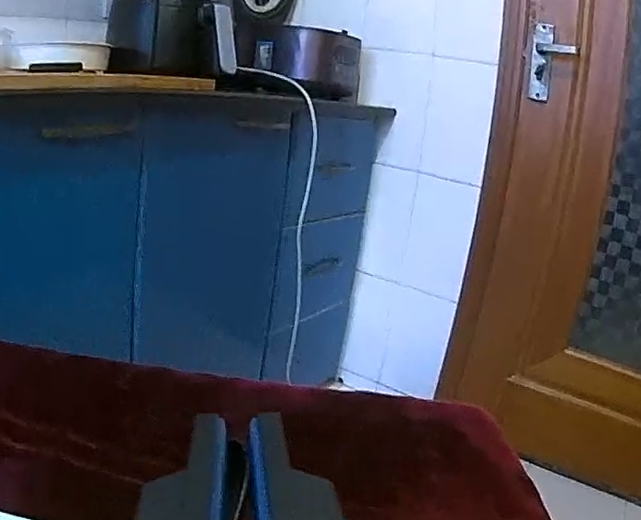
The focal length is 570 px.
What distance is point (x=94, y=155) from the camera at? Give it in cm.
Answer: The camera is 70.9 cm from point (x=94, y=155).
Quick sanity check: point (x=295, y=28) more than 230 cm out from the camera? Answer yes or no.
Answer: No.
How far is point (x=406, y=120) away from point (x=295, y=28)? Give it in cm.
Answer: Roughly 36.2 cm.
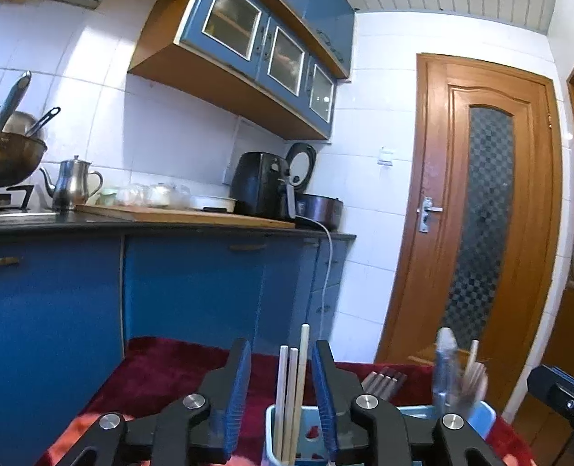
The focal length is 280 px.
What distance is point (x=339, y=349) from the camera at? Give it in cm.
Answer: The camera is 153.3 cm from point (x=339, y=349).
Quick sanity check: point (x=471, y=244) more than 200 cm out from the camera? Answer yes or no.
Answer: No.
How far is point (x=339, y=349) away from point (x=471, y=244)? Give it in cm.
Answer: Roughly 94.5 cm.
